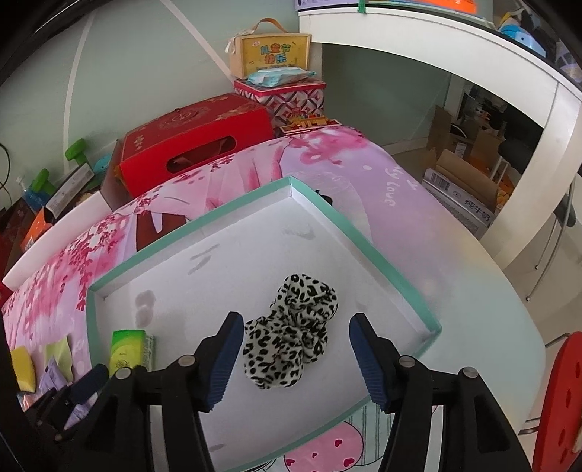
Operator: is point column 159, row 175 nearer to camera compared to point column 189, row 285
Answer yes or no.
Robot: no
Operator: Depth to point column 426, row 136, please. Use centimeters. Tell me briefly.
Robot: Depth: 126.9 centimeters.
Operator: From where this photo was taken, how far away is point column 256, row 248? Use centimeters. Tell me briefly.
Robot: Close to 24.1 centimeters.
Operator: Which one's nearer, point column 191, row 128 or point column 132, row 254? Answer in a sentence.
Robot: Point column 132, row 254 is closest.
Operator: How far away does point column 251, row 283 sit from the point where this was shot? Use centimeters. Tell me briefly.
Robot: Depth: 21.5 centimeters.
